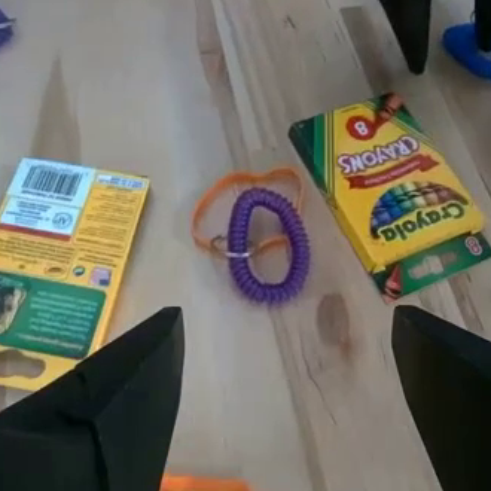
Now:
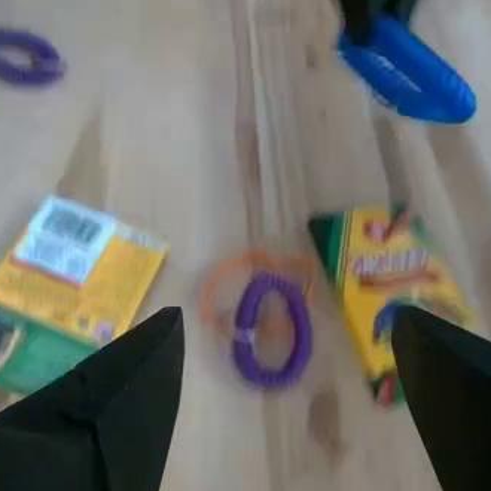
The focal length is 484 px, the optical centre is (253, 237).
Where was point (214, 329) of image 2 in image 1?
[209, 254]
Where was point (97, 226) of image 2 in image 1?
[76, 178]
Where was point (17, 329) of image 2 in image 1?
[16, 289]
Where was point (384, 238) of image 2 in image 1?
[370, 133]
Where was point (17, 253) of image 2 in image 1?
[3, 219]
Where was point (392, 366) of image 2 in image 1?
[395, 259]
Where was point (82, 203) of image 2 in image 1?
[58, 158]
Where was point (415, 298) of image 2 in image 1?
[410, 187]
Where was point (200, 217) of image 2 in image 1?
[177, 149]
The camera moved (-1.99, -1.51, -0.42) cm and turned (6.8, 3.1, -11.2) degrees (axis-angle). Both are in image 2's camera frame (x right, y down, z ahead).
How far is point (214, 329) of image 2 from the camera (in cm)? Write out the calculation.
Match in image 1: (209, 254)
Lens distortion: small
Without the rotation = (209, 254) rotated by (-6.8, -3.1, 11.2) degrees = (174, 300)
Disparity in x = 174 - 214 = -40 px
Pixels from centre = 174 - 253 = -79 px
Depth = (focal length × move right - pixels from centre × move ahead) / disparity = (484 × (-1.99) - (-79) × (-0.42)) / (-40) = (-963.16 - 33.18) / (-40) = -996.34 / (-40) = 24.9 cm
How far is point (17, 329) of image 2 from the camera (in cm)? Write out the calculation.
Match in image 1: (16, 289)
Lens distortion: small
Without the rotation = (16, 289) rotated by (-6.8, -3.1, 11.2) degrees = (-33, 298)
Disparity in x = -33 - 17 = -50 px
Pixels from centre = -33 - 253 = -286 px
Depth = (focal length × move right - pixels from centre × move ahead) / disparity = (484 × (-1.99) - (-286) × (-0.42)) / (-50) = (-963.16 - 120.12) / (-50) = -1083.28 / (-50) = 21.7 cm
